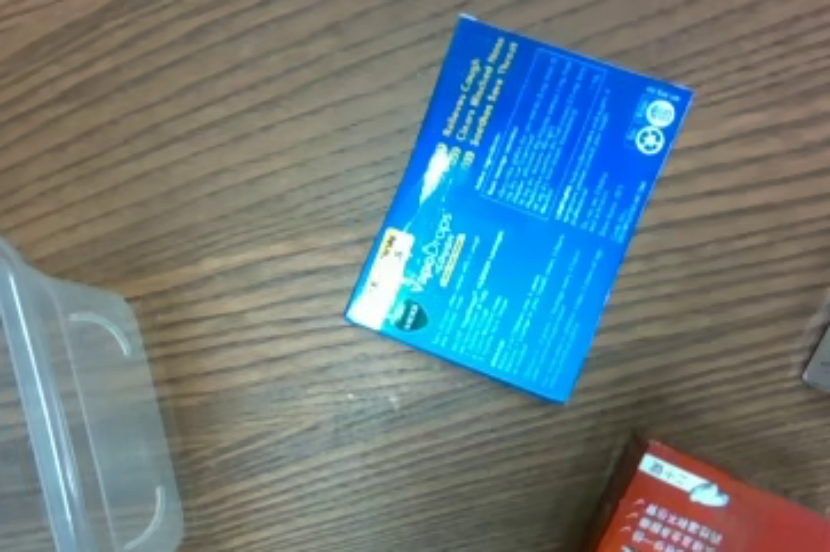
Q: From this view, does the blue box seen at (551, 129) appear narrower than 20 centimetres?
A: Yes.
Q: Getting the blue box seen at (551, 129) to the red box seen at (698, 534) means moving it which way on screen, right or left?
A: Right.
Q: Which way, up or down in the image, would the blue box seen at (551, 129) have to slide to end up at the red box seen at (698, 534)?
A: Down.
